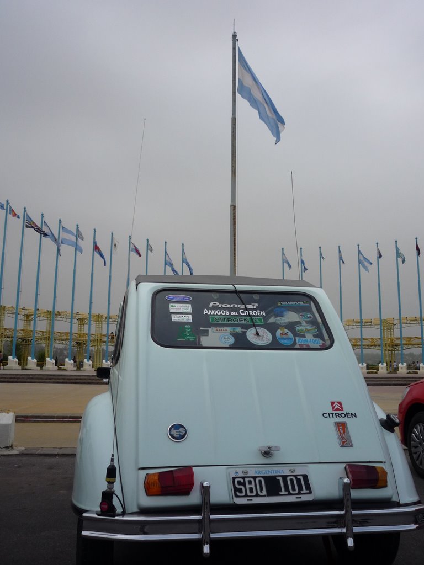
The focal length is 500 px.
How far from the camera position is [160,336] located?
12.3ft

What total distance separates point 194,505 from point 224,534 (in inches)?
9.7

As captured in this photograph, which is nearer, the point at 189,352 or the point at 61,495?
the point at 189,352

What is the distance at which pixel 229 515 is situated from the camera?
2816mm

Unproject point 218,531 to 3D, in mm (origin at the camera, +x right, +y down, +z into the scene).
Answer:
(35, 1382, 2756)

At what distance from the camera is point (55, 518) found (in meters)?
4.68

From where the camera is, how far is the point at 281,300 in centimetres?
423

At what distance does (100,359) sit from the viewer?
1763 inches

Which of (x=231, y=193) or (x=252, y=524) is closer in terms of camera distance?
(x=252, y=524)

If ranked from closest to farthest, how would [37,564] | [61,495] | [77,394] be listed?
[37,564], [61,495], [77,394]

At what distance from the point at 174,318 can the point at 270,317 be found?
0.79 m

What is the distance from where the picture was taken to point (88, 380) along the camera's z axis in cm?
2598

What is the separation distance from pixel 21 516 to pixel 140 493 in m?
2.49

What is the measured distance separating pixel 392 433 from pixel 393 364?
1640 inches

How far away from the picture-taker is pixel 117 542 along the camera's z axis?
168 inches

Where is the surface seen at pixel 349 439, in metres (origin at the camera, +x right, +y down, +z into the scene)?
(0.91, 1.04, 3.29)

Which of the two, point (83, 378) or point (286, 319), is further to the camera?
point (83, 378)

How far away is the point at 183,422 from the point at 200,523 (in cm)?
64

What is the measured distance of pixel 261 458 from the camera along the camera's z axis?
10.3 ft

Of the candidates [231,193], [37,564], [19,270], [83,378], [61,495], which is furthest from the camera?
[19,270]

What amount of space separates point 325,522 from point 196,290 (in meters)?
2.01

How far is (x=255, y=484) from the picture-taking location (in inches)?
119

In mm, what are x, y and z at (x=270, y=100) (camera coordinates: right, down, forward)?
(1653, -5179, 14109)
